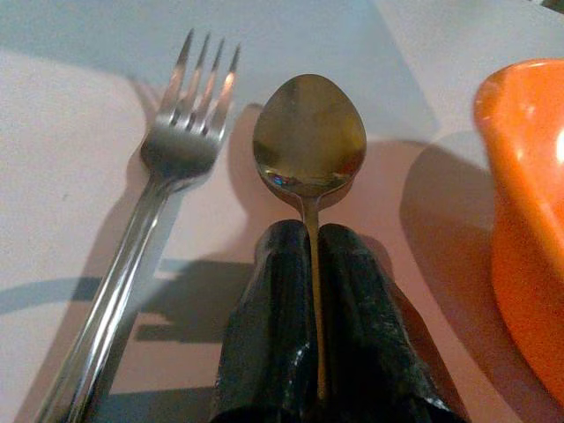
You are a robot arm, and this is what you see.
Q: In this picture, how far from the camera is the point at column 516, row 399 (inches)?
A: 4.0
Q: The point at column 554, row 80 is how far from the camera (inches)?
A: 5.1
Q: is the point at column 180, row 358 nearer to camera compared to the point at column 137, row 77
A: yes
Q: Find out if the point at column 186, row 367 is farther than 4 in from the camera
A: no
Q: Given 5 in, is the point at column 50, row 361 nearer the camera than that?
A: yes
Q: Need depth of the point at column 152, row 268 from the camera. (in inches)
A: 3.7
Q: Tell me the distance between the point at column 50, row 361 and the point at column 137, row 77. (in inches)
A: 4.0
